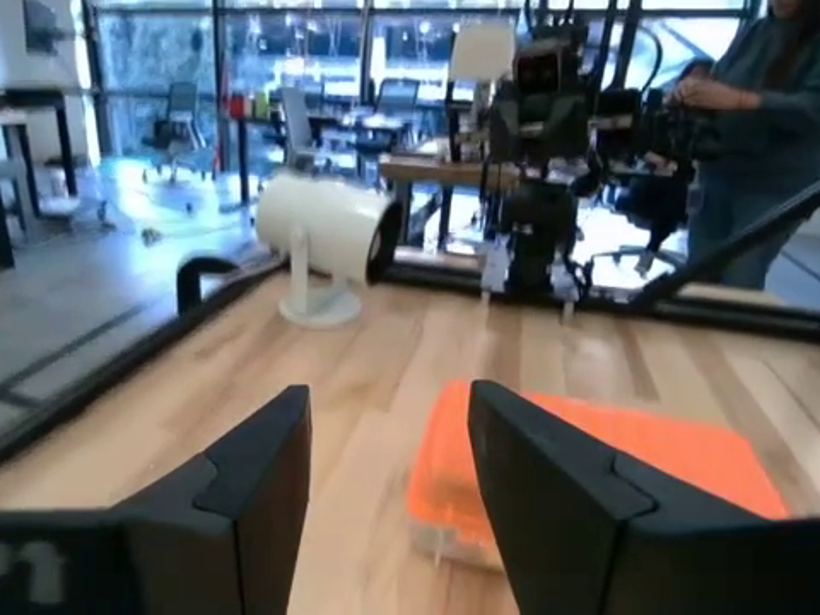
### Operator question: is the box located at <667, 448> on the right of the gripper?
yep

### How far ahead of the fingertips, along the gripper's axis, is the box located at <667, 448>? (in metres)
0.205m

